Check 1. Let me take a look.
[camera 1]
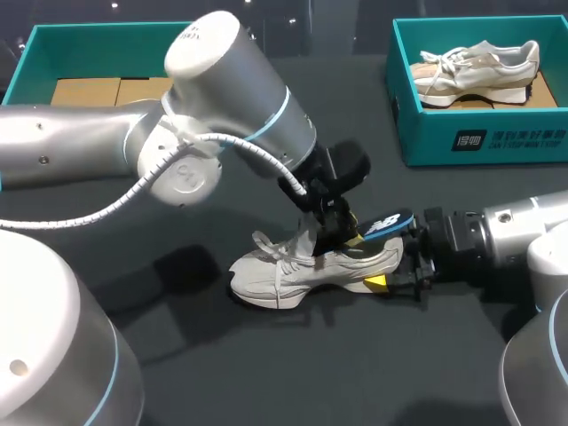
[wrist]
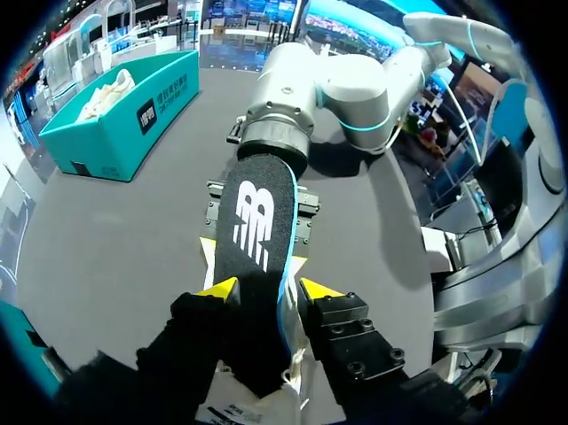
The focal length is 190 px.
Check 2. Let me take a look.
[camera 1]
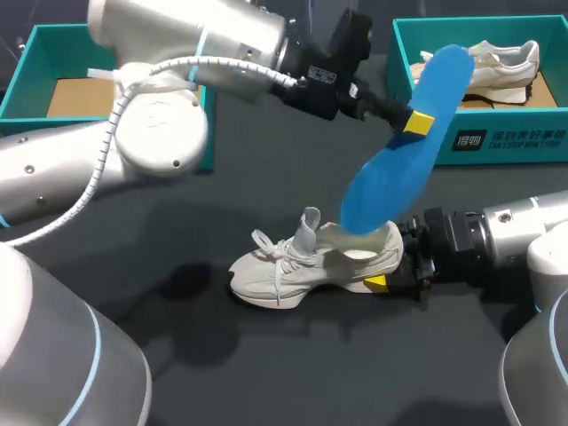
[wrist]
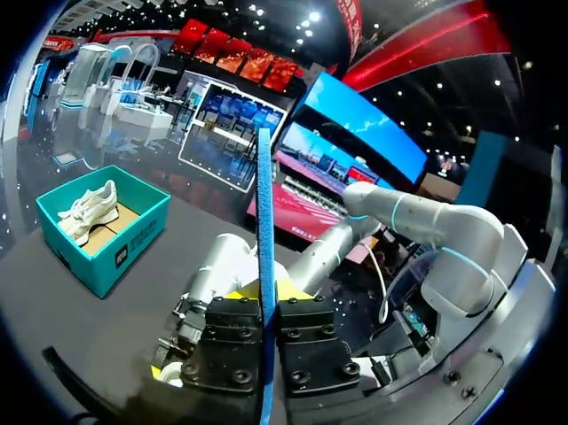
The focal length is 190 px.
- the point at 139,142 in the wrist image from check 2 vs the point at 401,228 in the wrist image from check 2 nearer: point at 401,228 in the wrist image from check 2
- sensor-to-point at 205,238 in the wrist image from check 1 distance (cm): 19.4
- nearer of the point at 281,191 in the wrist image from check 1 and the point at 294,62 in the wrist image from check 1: point at 281,191 in the wrist image from check 1
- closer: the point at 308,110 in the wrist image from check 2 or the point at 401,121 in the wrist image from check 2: point at 308,110 in the wrist image from check 2
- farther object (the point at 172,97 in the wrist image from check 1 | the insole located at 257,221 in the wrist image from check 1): point at 172,97 in the wrist image from check 1
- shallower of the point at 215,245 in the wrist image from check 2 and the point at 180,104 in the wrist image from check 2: point at 215,245 in the wrist image from check 2
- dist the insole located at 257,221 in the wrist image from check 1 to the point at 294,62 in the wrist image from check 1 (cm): 25.1
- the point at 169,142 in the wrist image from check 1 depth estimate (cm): 32.4
